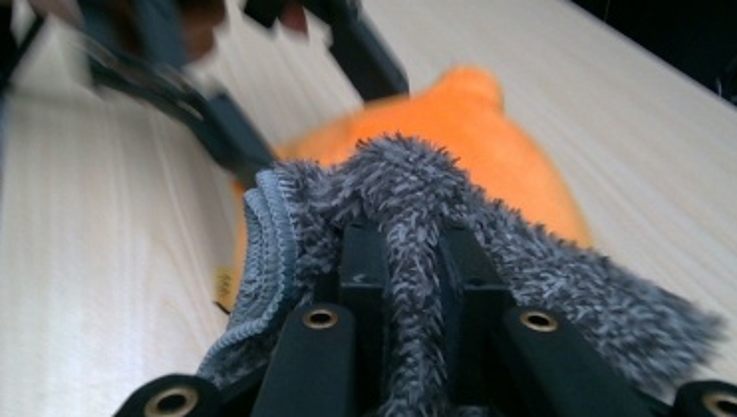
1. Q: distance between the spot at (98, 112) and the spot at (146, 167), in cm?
Straight line: 6.6 centimeters.
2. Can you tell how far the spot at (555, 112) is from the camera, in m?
Approximately 0.372 meters.
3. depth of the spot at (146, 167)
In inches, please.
I'd say 9.9 inches.
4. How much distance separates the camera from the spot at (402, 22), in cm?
The depth is 45.0 centimeters.
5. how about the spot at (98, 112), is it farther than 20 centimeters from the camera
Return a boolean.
True
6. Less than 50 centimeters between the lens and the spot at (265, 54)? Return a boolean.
True
